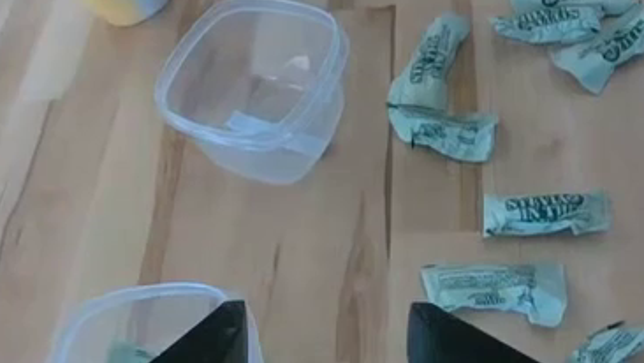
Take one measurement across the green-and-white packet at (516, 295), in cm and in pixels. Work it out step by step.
True size ~ 5.5 cm
Opposite edges: (428, 295), (565, 295)
Apparent size = 565 - 428 = 137 px
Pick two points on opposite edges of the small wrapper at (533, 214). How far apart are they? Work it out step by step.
True size ~ 5.2 cm
Opposite edges: (484, 216), (609, 212)
Apparent size = sqrt((609 - 484)**2 + (216 - 212)**2) = 125 px
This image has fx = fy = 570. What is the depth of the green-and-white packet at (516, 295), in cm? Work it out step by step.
Distance from the camera = focal length * true size / apparent size = 570 * 5.5 / 137 = 22.9 cm
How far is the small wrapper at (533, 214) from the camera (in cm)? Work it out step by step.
Distance from the camera = focal length * true size / apparent size = 570 * 5.2 / 125 = 23.7 cm
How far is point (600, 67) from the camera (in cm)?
27.6
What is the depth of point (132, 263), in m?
0.309
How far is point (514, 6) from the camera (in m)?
0.309
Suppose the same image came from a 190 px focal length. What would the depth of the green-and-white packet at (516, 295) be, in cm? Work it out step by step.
Distance from the camera = focal length * true size / apparent size = 190 * 5.5 / 137 = 7.6 cm
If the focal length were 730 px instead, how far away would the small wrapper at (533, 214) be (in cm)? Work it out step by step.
Distance from the camera = focal length * true size / apparent size = 730 * 5.2 / 125 = 30.4 cm
